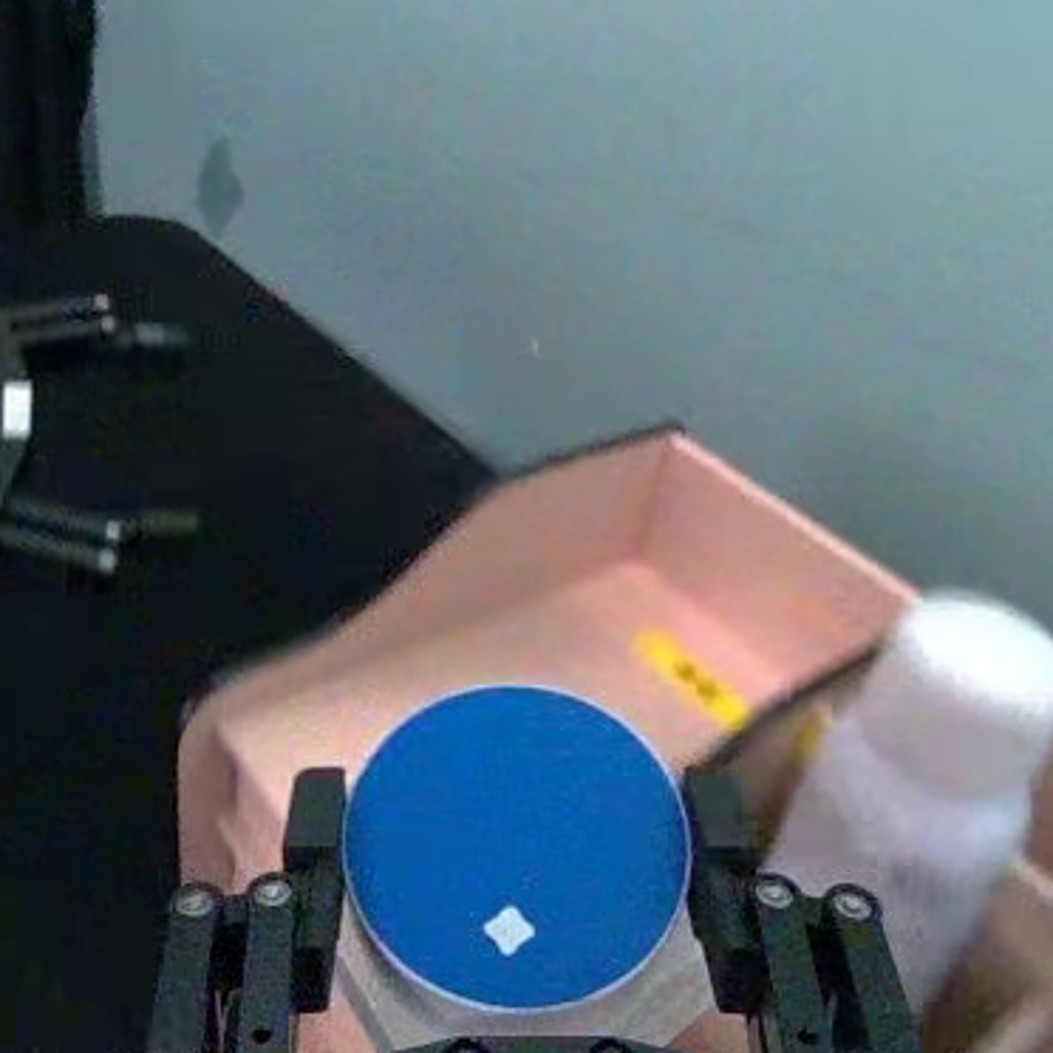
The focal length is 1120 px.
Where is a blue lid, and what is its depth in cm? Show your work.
Pixel: (513, 847)
Edges: (516, 686), (516, 1011)
Size in pixels = 1011 − 686 = 325 px
Actual size ≈ 4.3 cm
Depth = focal length × actual size ÷ size in pixels = 1120 × 4.3 ÷ 325 = 14.8 cm
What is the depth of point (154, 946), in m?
0.347
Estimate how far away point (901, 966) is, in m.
0.238
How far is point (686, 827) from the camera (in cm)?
15.2
